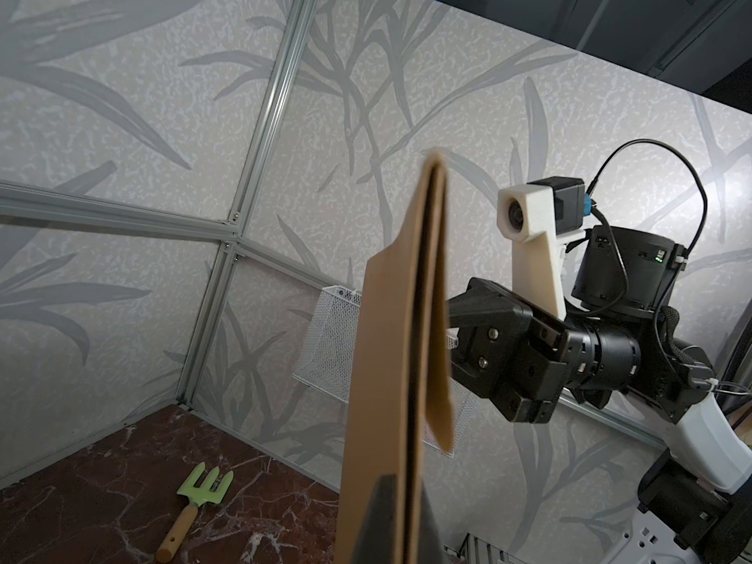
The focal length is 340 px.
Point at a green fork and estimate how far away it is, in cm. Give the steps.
Location: (201, 493)
Edge pixels: (156, 552), (219, 470)
Apparent span = sqrt((219 - 156)^2 + (552 - 470)^2) = 103 px
Actual span ≈ 16.6 cm
Depth = focal length * actual span / apparent span = 340 * 16.6 / 103 = 54.8 cm
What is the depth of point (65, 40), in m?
0.388
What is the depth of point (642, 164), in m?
0.645
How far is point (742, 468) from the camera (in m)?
0.367
